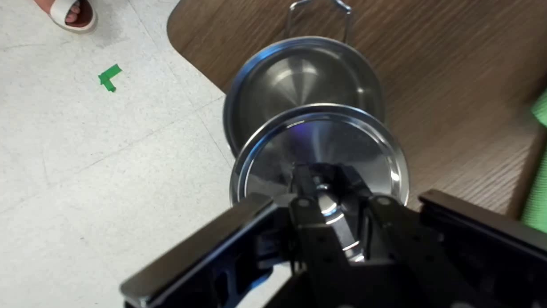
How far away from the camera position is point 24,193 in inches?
40.97

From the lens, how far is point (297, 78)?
20.2 cm

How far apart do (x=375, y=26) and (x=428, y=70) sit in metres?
0.045

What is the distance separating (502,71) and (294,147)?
0.479 feet

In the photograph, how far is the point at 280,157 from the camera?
0.178 m

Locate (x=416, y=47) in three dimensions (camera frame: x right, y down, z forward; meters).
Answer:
(0.090, -0.067, 0.205)

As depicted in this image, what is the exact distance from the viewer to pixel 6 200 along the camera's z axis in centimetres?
105.1

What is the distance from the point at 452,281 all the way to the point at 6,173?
4.204 ft

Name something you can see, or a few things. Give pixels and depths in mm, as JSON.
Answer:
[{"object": "metal pot", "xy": [295, 82], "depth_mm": 203}]

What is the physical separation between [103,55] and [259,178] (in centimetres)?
87.8

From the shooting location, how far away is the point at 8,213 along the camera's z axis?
1.070 metres

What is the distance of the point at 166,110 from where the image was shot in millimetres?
926

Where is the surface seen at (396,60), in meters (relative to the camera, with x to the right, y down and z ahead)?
(0.079, -0.060, 0.209)

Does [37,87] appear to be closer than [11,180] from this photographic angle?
Yes

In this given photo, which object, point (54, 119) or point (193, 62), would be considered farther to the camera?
point (54, 119)

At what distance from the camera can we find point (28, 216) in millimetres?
1073

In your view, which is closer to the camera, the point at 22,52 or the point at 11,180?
the point at 22,52

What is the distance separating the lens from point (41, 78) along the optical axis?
0.910 meters
